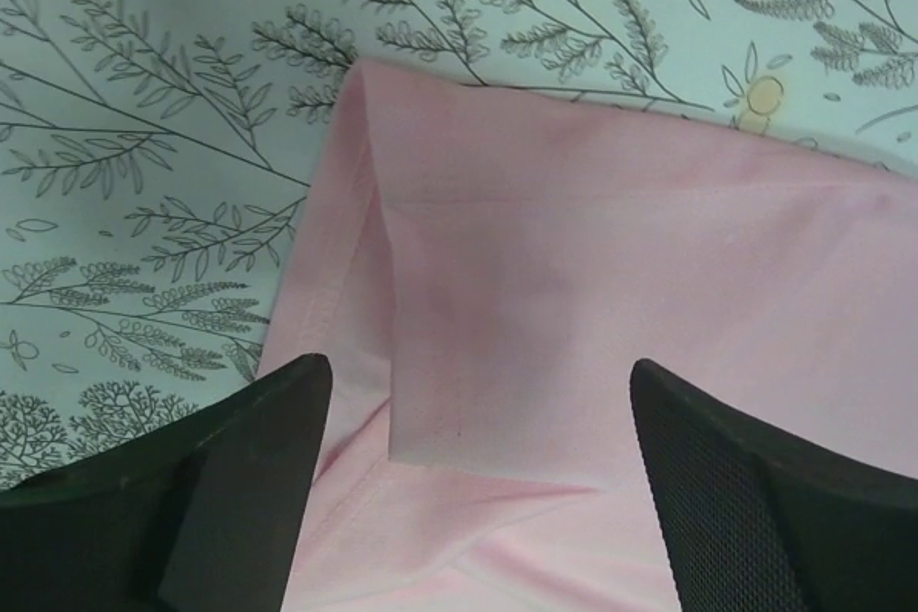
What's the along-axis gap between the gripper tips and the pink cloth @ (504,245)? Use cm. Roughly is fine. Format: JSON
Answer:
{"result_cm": 4}
